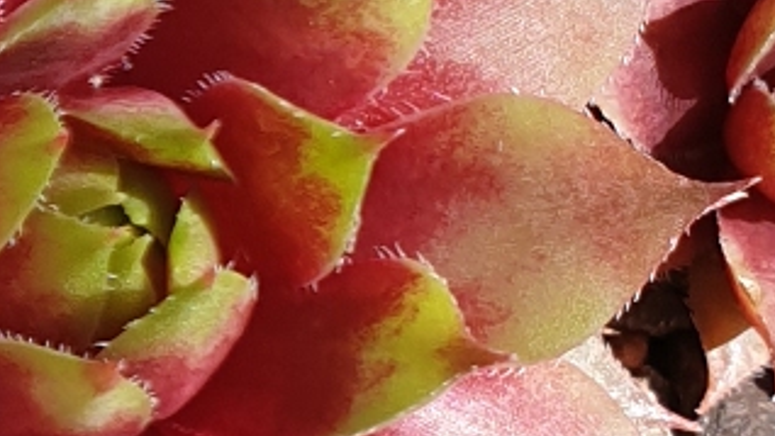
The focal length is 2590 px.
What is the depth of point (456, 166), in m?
0.146
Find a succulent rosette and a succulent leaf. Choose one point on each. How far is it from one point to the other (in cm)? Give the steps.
Succulent rosette: at (91, 252), depth ≈ 14.0 cm
Succulent leaf: at (527, 218), depth ≈ 14.5 cm
Gap in the image plane ≈ 2.5 cm
Depth gap = 14.5 - 14.0 = 0.5 cm
Straight-line distance = sqrt(gap in the image plane^2 + depth gap^2) = sqrt(2.5^2 + 0.5^2) = 2.5 cm
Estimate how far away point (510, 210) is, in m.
0.145
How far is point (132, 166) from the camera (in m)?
0.144
